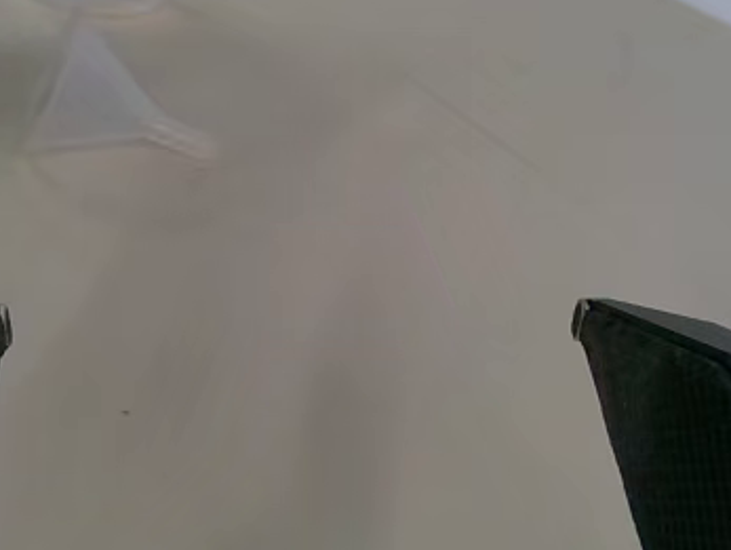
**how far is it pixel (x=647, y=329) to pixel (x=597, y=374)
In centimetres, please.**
1.4 cm

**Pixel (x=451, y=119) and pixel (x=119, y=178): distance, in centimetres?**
18.8 cm

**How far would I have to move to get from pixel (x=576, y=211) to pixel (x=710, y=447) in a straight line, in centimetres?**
30.9 cm

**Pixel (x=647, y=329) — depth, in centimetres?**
9.1 cm

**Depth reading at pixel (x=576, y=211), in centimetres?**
37.8 cm

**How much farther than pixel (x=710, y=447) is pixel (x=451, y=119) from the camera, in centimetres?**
35.8 cm

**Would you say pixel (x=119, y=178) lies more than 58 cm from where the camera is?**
nope

